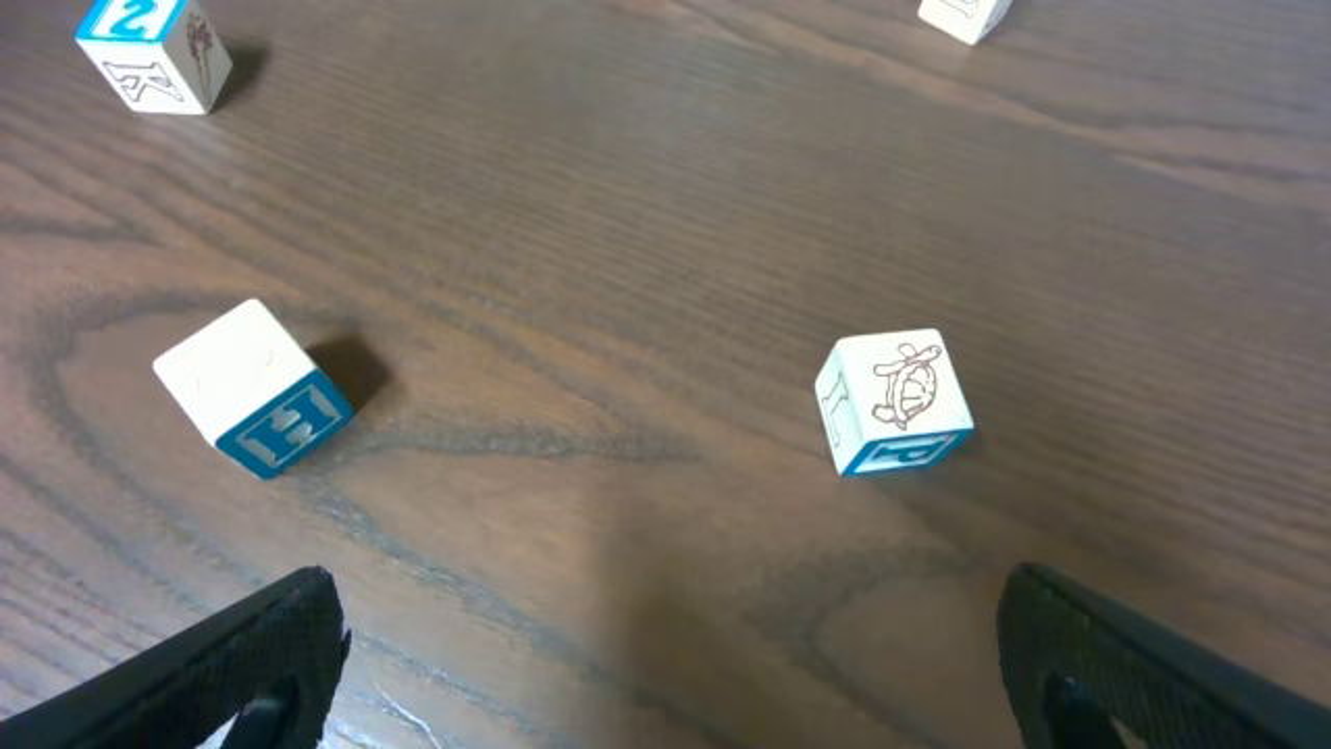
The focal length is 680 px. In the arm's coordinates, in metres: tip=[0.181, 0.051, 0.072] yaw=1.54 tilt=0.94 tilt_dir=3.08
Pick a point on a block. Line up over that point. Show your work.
Block: pixel (265, 406)
Where the gripper would land: (645, 677)
Gap right in the image ≈ -0.097 m
Gap up in the image ≈ 0.057 m
Image right, in the arm's axes = (cos(yaw), sin(yaw)) = (cos(1.54), sin(1.54)) = (0.031, 1.000)
Image up, in the arm's axes = (-sin(yaw), cos(yaw)) = (-1.000, 0.031)
Move = gap right * image right + gap up * image up = -0.097 * (0.031, 1.000) + 0.057 * (-1.000, 0.031) = (-0.060, -0.095) m
New position = tip + move = (0.181, 0.051) + (-0.060, -0.095) = (0.121, -0.044) m
Distance to move = sqrt((-0.060)^2 + (-0.095)^2) = 0.112 m
Lined up before moving (within 0.02 m)? 0.112 >= 0.02, so no
